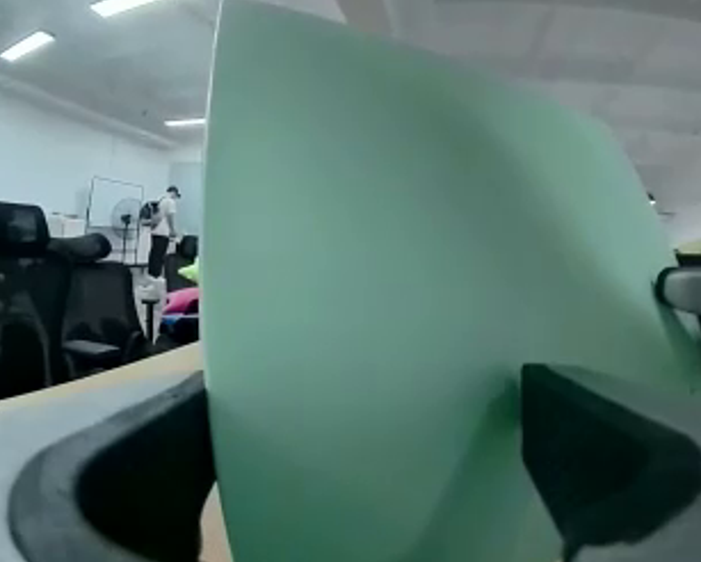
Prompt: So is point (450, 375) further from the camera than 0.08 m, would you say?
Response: yes

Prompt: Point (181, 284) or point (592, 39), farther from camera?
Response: point (592, 39)

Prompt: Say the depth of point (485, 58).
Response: 3.70 m

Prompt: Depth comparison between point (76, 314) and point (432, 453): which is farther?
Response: point (76, 314)

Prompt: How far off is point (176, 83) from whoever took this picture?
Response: 5.02 m

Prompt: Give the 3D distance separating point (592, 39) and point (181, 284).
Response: 4.91 m

